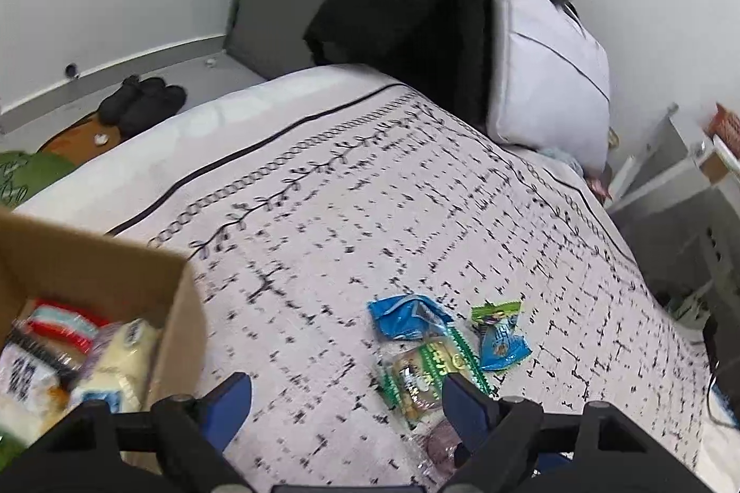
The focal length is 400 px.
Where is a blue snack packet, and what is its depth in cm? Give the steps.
Location: (403, 317)
Edges: (375, 324), (444, 310)
Span in the image = sqrt((444 - 375)**2 + (324 - 310)**2) = 70 px
Actual span ~ 5.4 cm
Depth = focal length * actual span / span in the image = 400 * 5.4 / 70 = 30.9 cm
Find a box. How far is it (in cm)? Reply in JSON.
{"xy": [7, 260], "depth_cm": 19.1}
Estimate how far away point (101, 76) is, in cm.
96.8
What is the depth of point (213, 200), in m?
0.32
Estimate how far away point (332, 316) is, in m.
0.30
